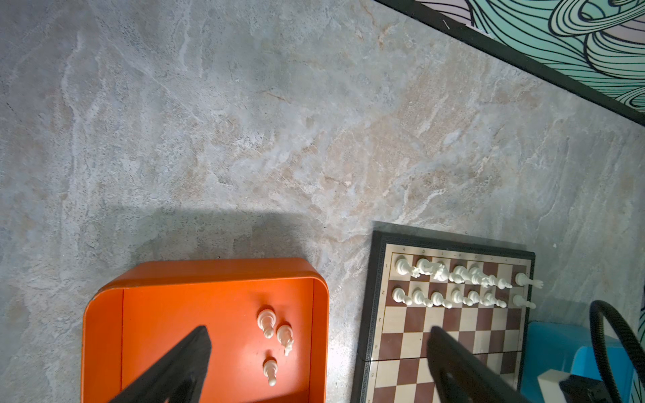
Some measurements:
right or left: to end up in the horizontal centre of the frame, which way does the orange tray near 169,297 move? Format: JSON -> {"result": "right"}
Measured from the camera's view, what's the offset of the white pawn near 522,280 from the board near 393,376 in left/right, up/down and forward/back? (in millimetres) Count right and up and forward as positive. Format: JSON -> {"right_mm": 215, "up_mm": 97, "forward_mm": 57}
In this wrist-camera image, is the white pawn closer to the camera than the orange tray near 169,297 or farther from it? Format: JSON -> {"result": "farther"}
